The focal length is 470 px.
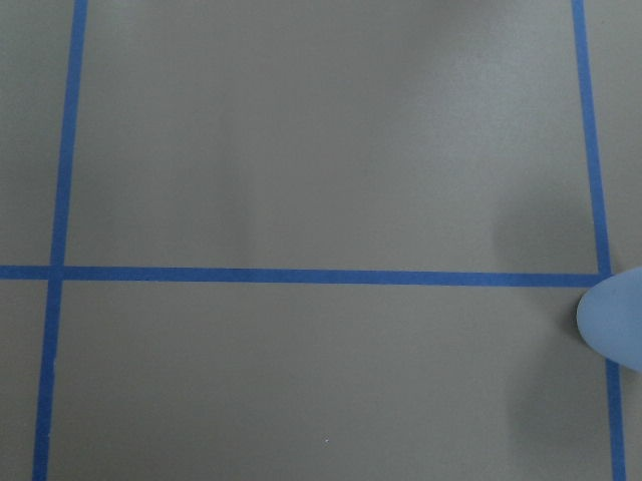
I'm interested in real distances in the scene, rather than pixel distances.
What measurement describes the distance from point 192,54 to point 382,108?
15.2 centimetres

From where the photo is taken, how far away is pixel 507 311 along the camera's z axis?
1.115 ft

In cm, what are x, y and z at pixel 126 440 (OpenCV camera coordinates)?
(-13.3, 13.5, 31.8)

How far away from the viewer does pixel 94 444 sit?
12.47 inches

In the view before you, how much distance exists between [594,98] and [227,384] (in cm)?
35.4

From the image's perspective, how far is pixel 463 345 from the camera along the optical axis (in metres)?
0.335

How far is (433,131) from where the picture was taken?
0.357 meters

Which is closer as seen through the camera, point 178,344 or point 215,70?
point 178,344

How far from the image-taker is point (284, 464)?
1.048ft

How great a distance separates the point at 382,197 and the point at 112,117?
211 mm

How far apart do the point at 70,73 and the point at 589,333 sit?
0.423 m

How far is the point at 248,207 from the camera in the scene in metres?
0.343

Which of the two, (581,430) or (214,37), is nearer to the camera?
(581,430)

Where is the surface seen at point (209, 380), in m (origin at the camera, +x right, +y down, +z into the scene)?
(-0.078, 0.096, 0.326)

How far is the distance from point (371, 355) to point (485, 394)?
8.5cm

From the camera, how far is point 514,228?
13.72 inches

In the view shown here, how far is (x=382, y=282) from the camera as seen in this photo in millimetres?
340

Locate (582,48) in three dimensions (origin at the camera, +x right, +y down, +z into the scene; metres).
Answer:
(0.208, -0.156, 0.371)

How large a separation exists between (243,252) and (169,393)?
0.362ft

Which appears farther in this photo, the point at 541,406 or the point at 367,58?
the point at 367,58

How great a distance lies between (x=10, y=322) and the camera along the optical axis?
32.6 cm
